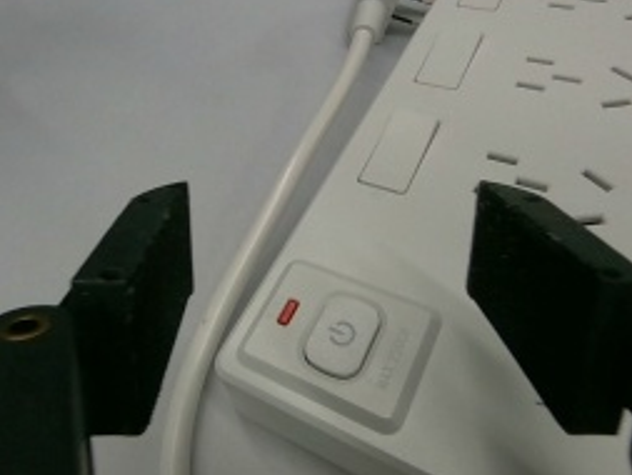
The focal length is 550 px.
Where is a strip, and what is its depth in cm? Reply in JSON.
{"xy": [528, 98], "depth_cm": 15.8}
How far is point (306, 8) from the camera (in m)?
0.26
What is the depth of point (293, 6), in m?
0.26
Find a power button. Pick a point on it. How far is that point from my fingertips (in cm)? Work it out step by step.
Where the fingertips would meet: pixel (326, 216), depth: about 11.2 cm
Power button: pixel (343, 331), depth: about 11.9 cm
Forward = object depth - fingertip depth = 11.9 - 11.2 = 0.7 cm
Right of the fingertips: about 0.4 cm
Down from the fingertips: about 2.6 cm
Straight-line distance = sqrt(forward^2 + right^2 + down^2) = sqrt(0.7^2 + 0.4^2 + 2.6^2) = 2.7 cm
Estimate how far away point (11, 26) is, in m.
0.29
